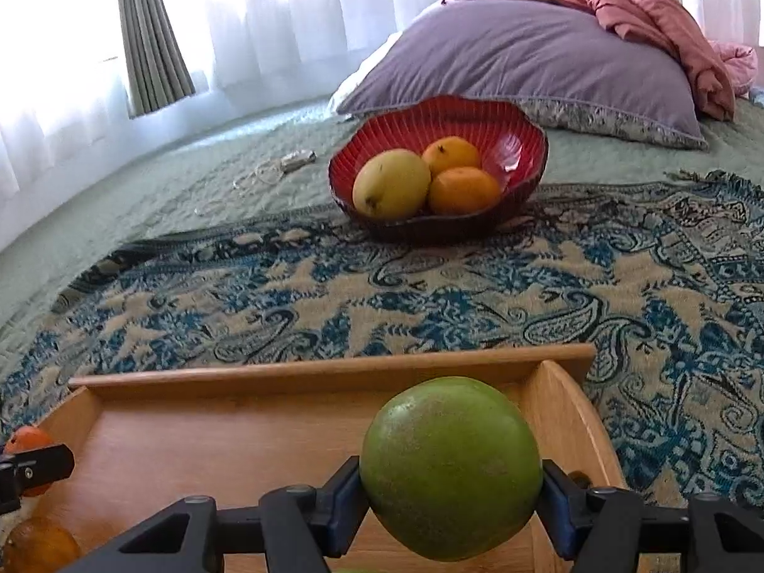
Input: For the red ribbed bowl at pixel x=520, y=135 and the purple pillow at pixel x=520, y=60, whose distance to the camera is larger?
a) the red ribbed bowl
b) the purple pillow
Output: b
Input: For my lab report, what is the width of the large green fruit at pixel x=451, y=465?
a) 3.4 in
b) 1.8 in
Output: b
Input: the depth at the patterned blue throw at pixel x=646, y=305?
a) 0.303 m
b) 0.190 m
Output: a
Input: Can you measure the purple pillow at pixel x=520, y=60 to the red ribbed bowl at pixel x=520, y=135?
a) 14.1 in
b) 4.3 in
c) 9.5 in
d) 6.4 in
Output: a
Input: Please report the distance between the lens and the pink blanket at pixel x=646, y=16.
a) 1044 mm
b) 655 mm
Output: b
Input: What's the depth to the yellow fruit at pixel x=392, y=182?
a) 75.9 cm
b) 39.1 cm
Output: b
